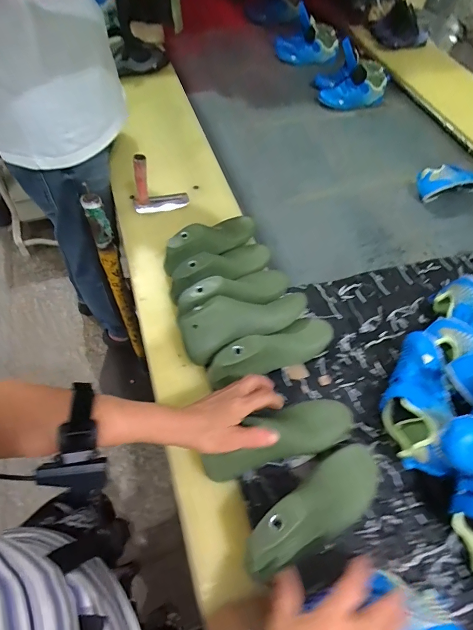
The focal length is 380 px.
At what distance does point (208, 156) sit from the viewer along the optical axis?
3.046ft

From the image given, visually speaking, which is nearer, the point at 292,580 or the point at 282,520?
the point at 292,580

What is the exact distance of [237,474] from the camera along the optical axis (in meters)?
0.502

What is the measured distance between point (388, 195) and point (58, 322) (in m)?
1.181

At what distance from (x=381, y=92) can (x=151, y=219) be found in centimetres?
88.7

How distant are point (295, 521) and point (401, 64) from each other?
1.529m

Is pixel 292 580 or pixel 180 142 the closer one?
pixel 292 580

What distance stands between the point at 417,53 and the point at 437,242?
0.876 meters

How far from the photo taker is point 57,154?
0.757m

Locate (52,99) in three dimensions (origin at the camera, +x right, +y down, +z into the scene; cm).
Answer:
(-31.4, -36.9, 65.6)

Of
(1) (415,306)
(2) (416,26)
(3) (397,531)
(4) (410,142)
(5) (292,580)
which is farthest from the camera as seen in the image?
(2) (416,26)

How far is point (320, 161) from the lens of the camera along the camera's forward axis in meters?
0.938

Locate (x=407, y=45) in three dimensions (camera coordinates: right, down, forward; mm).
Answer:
(611, -963, 1360)

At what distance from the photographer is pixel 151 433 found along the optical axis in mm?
391

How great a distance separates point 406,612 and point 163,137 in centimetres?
94.1

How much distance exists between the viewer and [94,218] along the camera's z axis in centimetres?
77.7

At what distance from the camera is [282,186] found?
89.4cm

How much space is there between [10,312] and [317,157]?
1.273m

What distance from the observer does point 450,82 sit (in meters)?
1.221

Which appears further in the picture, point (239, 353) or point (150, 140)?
point (150, 140)

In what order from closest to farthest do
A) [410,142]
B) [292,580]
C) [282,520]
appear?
[292,580] < [282,520] < [410,142]

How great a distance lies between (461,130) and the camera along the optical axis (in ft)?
3.689

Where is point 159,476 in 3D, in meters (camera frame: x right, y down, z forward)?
(-0.237, 0.496, 1.147)
